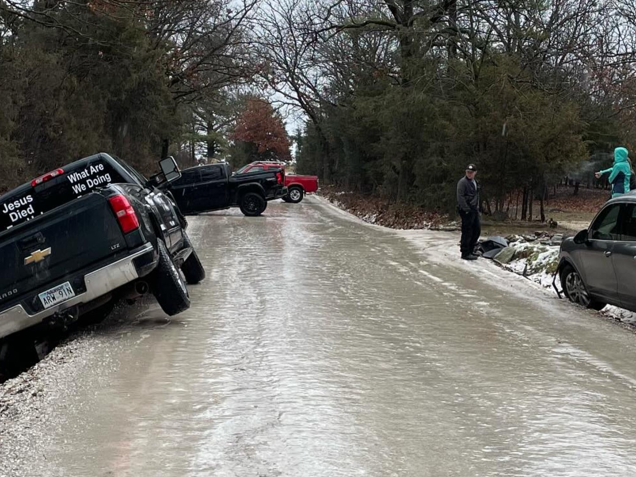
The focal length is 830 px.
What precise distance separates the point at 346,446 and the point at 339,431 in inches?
11.7

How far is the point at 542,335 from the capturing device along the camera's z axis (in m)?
8.77

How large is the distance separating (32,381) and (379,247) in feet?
38.8

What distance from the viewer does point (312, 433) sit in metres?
5.41

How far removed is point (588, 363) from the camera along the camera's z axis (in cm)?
745

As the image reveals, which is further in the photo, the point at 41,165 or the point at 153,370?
the point at 41,165

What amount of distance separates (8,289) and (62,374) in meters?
1.60

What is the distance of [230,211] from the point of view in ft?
105

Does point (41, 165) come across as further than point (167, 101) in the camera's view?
No

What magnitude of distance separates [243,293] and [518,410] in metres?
6.06

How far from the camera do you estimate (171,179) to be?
12154 millimetres

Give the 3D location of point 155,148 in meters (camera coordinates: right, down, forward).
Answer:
(-7.39, -4.12, 38.37)

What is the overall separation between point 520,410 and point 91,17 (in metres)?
25.0

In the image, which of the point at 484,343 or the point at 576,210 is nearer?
the point at 484,343

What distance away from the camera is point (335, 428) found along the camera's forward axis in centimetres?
553

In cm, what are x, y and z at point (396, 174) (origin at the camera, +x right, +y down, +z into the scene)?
(315, -258, 3340)

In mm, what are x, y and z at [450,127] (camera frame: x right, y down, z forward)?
(3653, -3056, 22914)

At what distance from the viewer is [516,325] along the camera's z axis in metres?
9.31

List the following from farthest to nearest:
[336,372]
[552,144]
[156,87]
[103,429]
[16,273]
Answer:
1. [156,87]
2. [552,144]
3. [16,273]
4. [336,372]
5. [103,429]

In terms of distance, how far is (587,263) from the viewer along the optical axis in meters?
10.4

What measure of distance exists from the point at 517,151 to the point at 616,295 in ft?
42.4

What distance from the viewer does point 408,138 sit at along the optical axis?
1165 inches

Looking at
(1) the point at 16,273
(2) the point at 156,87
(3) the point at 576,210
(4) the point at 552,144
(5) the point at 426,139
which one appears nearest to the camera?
(1) the point at 16,273
